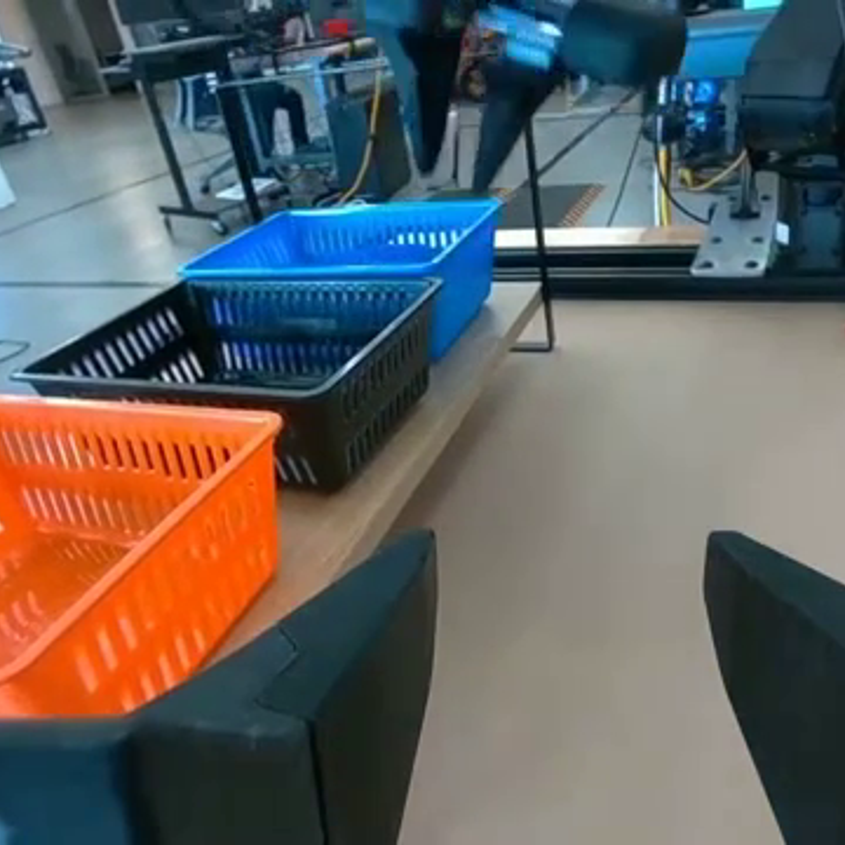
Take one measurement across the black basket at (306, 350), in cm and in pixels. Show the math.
Real size ≈ 16.6 cm
Edge pixels: (34, 388), (428, 384)
Apparent size = √((428 - 34)² + (388 - 384)²) = 394 px
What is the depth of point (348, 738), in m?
0.065
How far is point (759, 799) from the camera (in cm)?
22.3
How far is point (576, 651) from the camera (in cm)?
28.0
